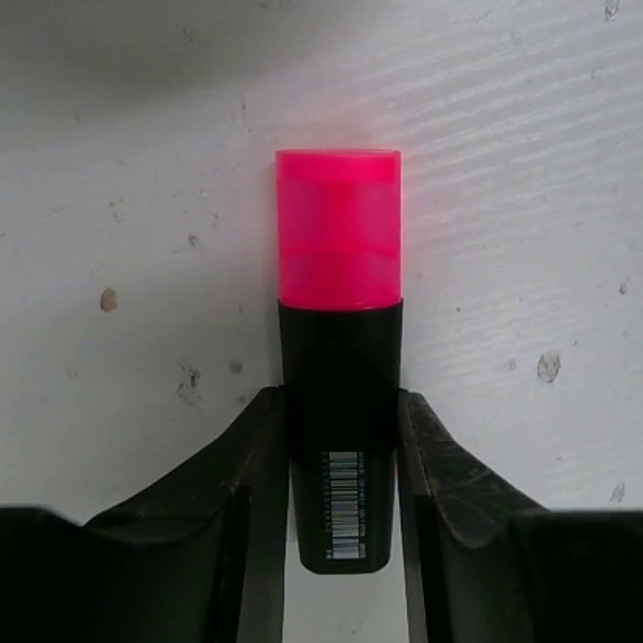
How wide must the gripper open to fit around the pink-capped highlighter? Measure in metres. 0.026
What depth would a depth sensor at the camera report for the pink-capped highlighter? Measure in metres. 0.118
